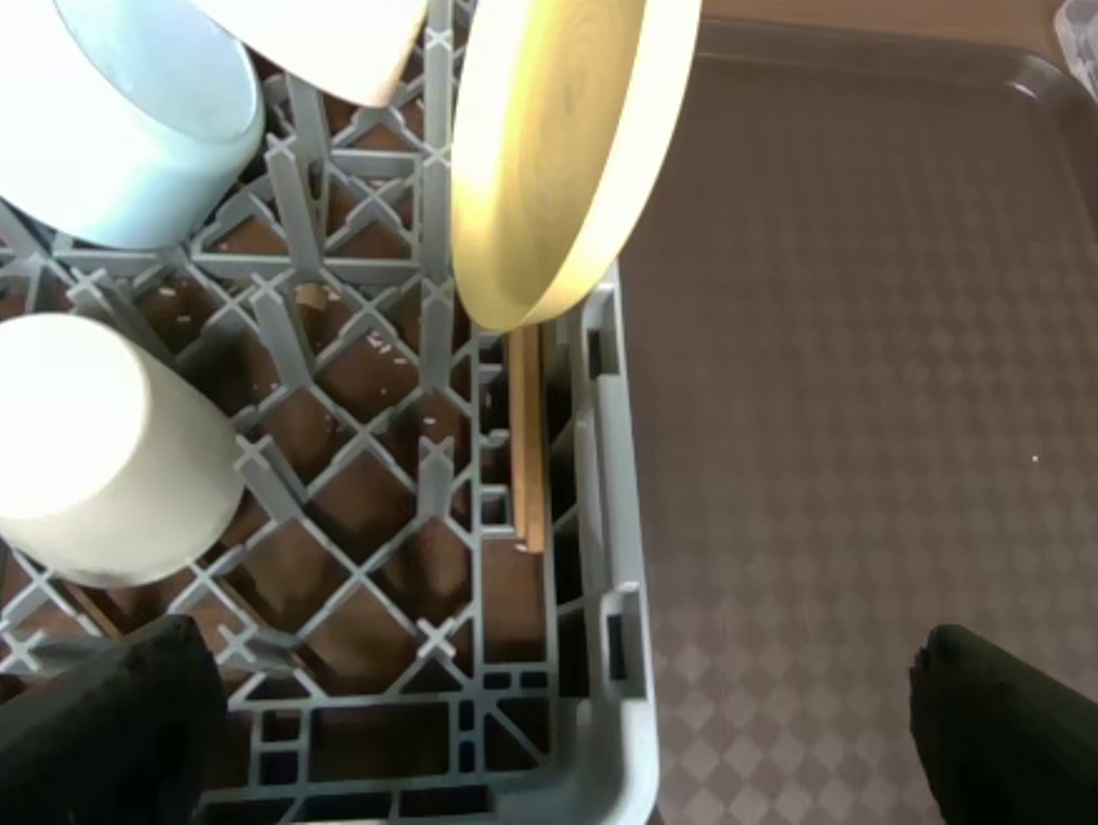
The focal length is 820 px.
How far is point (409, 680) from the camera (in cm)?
29.6
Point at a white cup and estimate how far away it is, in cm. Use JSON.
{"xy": [76, 445], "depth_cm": 21.6}
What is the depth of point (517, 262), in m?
0.31
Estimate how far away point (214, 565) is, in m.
0.29
